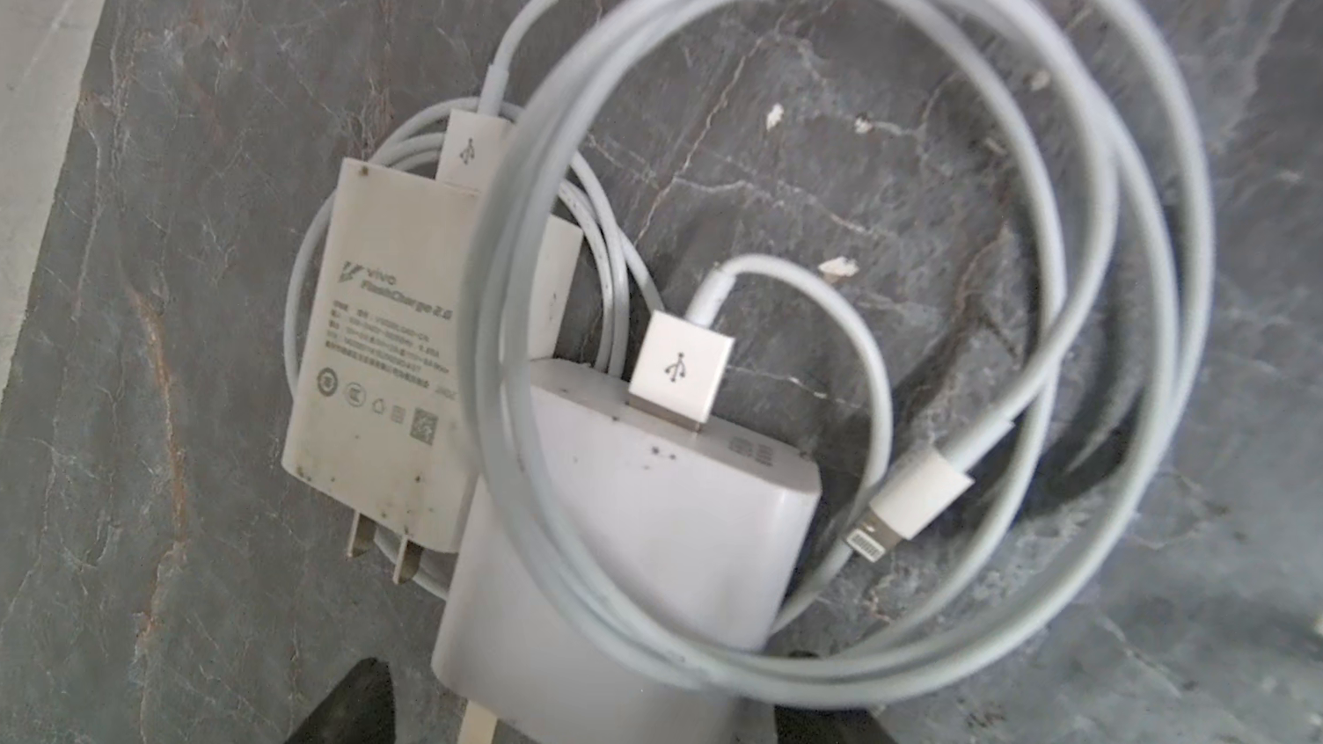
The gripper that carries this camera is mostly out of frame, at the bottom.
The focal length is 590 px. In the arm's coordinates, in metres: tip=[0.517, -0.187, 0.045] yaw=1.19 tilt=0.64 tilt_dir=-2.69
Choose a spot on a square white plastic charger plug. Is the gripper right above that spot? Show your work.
Square white plastic charger plug: pixel (655, 554)
Spot straight below the gripper: (582, 700)
Gap right in the image ~ 0.014 m
Gap up in the image ~ 0.026 m
Image right, in the arm's axes = (cos(yaw), sin(yaw)) = (cos(1.19), sin(1.19)) = (0.372, 0.928)
Image up, in the arm's axes = (-sin(yaw), cos(yaw)) = (-0.928, 0.372)
Move = gap right * image right + gap up * image up = 0.014 * (0.372, 0.928) + 0.026 * (-0.928, 0.372) = (-0.019, 0.023) m
Goal = tip + move = (0.517, -0.187) + (-0.019, 0.023) = (0.498, -0.164) m
Distance to move = sqrt((-0.019)**2 + 0.023**2) = 0.030 m
Lined up (within 0.02 m)? 0.030 >= 0.02, so no
